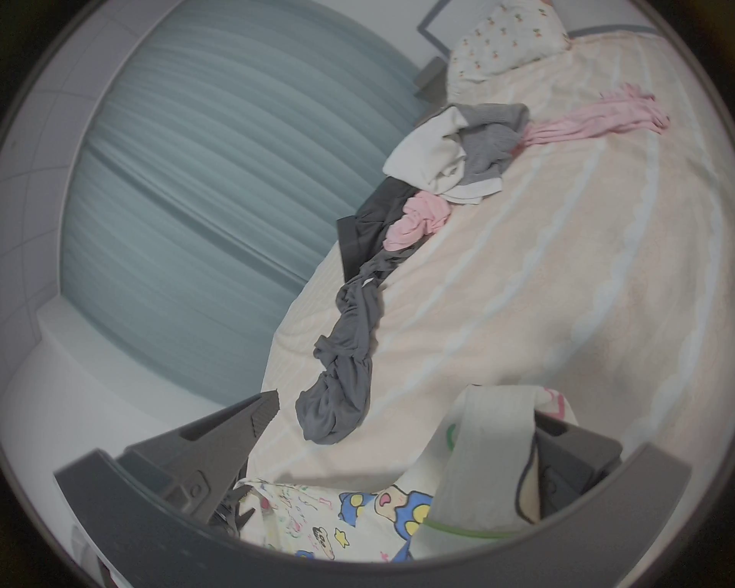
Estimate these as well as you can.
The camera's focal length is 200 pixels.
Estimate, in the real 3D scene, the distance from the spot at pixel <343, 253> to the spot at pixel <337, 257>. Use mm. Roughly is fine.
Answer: ~445 mm
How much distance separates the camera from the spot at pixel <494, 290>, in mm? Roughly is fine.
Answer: ~171 mm
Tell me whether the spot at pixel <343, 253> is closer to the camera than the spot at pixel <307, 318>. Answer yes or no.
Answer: yes
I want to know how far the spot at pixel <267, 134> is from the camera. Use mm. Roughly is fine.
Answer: ~898 mm
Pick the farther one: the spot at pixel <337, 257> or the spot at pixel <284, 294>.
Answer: the spot at pixel <284, 294>
